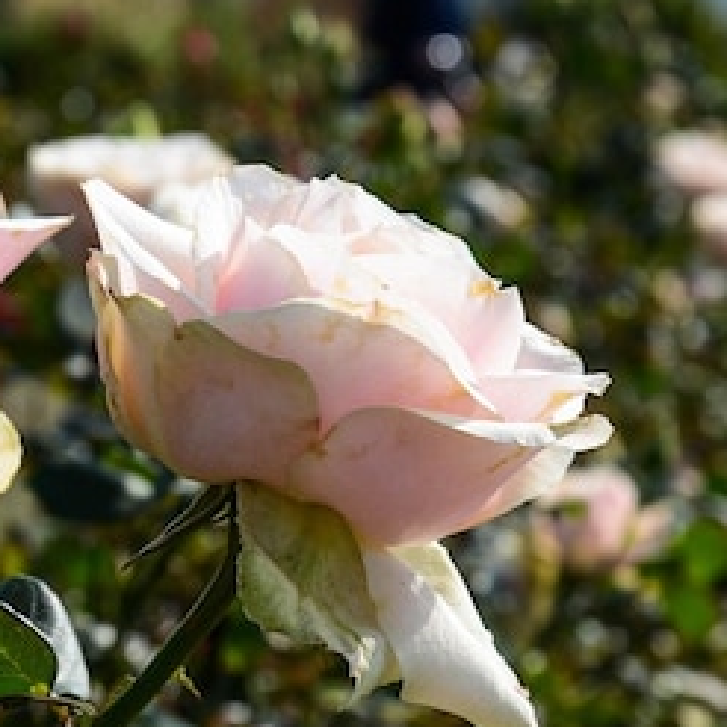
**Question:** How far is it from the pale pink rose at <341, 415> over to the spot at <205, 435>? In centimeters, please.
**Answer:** 2.6

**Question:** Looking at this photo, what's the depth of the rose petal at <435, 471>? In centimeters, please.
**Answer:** 68.5

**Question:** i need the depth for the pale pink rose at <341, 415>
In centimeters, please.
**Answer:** 68.6

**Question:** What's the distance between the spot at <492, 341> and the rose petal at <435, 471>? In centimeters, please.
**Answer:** 2.8

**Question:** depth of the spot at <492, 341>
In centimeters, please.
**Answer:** 69.4

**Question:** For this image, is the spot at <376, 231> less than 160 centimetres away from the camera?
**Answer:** yes

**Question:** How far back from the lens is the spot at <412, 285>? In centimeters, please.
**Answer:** 69.2

